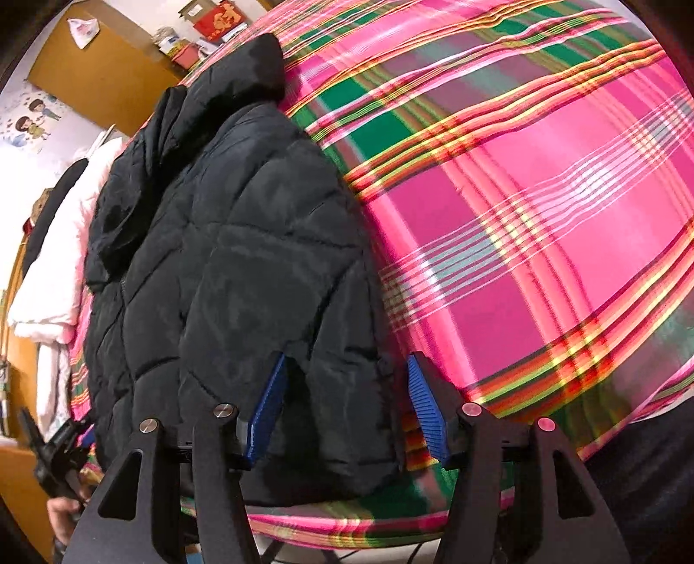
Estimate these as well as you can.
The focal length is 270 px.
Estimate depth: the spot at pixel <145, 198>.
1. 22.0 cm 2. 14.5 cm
1. 22.0 cm
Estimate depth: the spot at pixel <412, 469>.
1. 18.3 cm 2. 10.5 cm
2. 10.5 cm
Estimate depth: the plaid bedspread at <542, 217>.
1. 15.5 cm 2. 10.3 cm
2. 10.3 cm
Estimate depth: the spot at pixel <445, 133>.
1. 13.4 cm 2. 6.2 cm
1. 13.4 cm
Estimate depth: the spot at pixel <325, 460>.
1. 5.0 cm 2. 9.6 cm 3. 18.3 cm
2. 9.6 cm
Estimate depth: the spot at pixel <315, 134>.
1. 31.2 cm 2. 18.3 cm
2. 18.3 cm
